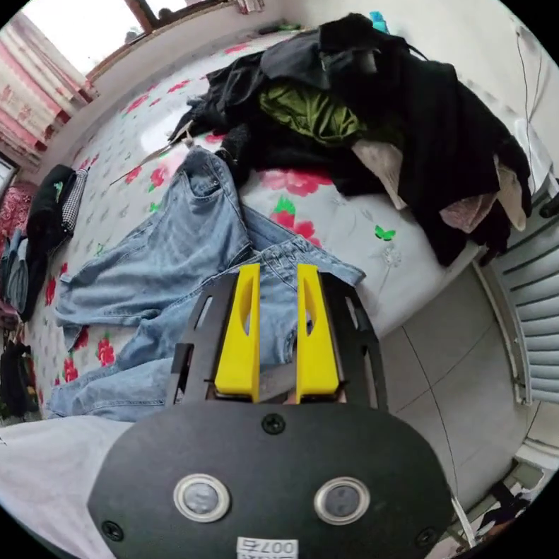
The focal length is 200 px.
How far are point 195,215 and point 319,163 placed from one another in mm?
333

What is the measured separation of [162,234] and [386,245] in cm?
54.7

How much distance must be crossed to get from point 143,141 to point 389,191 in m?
1.012

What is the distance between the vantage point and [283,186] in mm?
447

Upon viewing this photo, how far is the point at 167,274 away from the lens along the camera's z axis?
427 millimetres

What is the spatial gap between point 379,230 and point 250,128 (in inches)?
16.75

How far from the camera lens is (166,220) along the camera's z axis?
47.7 centimetres

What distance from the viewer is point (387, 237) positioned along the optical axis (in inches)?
14.96

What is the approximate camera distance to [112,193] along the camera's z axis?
59.2 cm

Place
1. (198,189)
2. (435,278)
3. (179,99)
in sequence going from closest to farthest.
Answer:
(435,278) < (198,189) < (179,99)

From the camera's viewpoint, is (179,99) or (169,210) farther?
(179,99)

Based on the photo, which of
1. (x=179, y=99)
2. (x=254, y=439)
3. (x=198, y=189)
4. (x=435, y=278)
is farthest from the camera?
(x=179, y=99)

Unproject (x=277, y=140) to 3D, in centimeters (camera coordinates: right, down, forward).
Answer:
(0.0, -36.8, 45.2)

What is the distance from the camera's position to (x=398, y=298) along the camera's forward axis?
0.357m

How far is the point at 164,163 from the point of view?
0.560 m

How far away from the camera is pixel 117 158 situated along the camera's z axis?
66.9cm

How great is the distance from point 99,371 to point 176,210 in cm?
53.7

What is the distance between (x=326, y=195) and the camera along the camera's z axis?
0.424 metres

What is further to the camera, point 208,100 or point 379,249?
point 208,100

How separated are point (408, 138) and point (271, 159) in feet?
1.081

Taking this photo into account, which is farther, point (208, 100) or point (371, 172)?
point (208, 100)

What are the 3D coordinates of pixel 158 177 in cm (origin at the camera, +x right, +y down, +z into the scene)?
(-41.1, -35.0, 54.6)

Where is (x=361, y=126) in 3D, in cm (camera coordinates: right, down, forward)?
(16.8, -29.7, 30.5)
